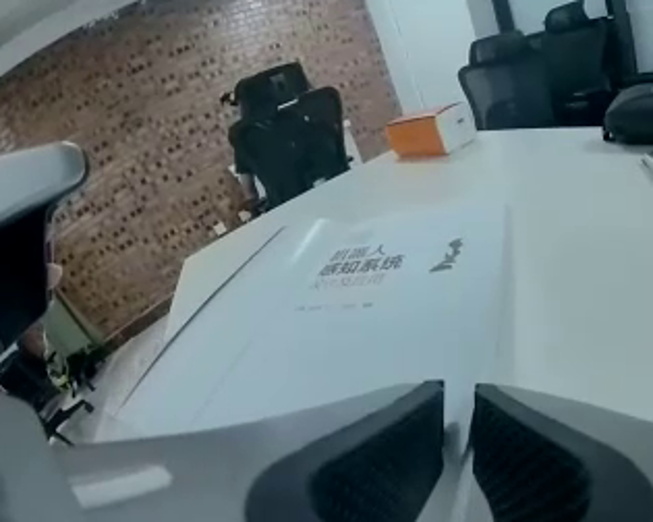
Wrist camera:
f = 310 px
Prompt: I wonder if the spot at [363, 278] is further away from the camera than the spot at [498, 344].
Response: Yep

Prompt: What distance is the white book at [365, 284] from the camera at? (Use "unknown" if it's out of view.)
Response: 24.3 cm

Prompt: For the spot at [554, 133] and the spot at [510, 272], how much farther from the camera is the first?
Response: 17.1 cm

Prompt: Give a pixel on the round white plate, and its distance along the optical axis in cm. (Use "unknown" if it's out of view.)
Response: unknown

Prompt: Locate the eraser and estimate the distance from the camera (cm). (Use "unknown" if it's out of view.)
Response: unknown

